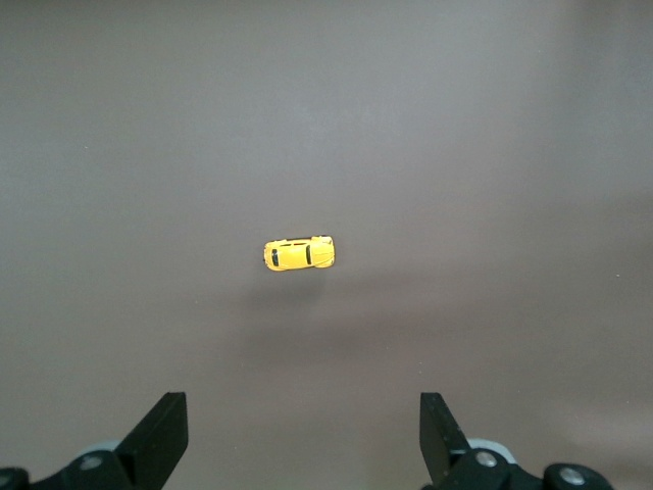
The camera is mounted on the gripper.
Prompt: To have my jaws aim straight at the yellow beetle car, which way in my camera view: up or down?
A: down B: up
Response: B: up

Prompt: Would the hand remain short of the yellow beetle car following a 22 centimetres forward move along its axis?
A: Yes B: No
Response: A: Yes

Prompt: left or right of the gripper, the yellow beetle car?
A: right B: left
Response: B: left

